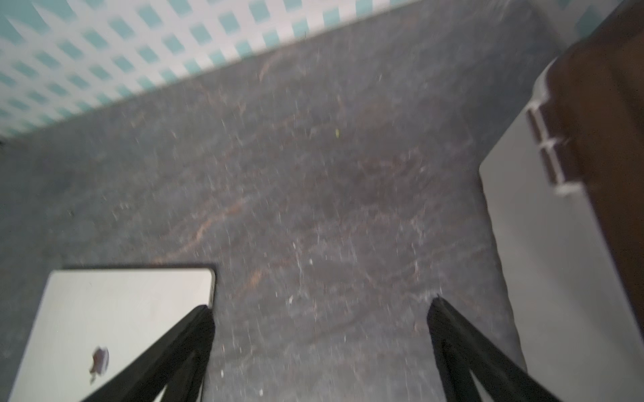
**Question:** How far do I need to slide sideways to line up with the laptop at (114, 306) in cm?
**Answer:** 29.8 cm to the left, roughly.

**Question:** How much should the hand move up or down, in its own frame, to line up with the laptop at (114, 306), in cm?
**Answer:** It's 19.6 cm down in the gripper's frame.

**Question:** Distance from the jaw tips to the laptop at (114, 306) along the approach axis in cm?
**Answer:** Roughly 16.1 cm ahead of the tips.

